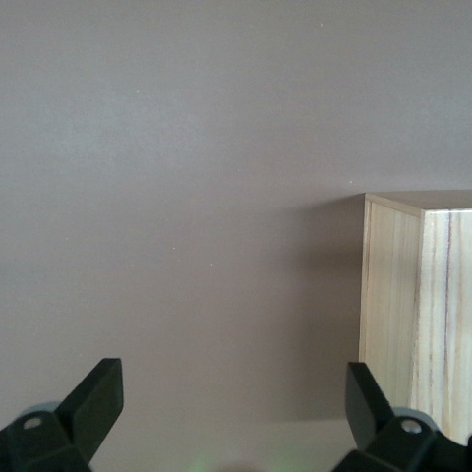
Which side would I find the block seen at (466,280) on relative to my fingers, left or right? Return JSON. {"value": "right"}
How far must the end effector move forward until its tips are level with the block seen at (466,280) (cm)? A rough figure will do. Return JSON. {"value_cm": 26}
